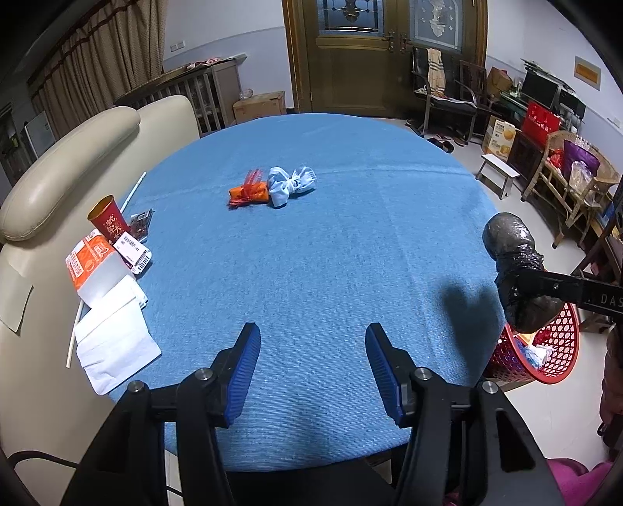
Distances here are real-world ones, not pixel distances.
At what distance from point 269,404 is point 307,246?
0.656 ft

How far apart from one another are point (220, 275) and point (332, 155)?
1.136 feet

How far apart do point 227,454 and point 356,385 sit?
5.72 inches

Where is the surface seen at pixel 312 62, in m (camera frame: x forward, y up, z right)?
(1.834, 2.161, 0.023)

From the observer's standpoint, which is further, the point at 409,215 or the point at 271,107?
the point at 271,107

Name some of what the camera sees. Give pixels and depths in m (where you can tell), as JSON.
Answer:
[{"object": "red basket", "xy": [545, 350]}, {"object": "orange wrapper", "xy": [249, 193], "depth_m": 0.368}, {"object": "beige sofa", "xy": [58, 187]}, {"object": "small stool", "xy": [502, 170], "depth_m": 1.209}, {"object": "red paper cup", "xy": [107, 218], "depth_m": 0.318}, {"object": "straw", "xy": [132, 193], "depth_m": 0.479}]

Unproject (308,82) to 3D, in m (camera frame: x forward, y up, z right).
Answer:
(2.017, 2.004, -0.019)

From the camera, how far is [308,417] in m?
0.190

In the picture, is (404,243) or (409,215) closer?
(404,243)

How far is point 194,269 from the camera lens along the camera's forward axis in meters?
0.309

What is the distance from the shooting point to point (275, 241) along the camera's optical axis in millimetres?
326

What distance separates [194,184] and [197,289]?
287 millimetres

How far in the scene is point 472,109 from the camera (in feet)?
4.938

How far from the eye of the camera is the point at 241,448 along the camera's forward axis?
0.171 meters

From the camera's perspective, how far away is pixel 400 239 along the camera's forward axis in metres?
0.313

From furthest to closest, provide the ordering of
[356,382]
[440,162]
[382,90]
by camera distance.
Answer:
[382,90] > [440,162] > [356,382]

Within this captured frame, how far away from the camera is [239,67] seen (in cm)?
179.2

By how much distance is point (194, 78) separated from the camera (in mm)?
1358
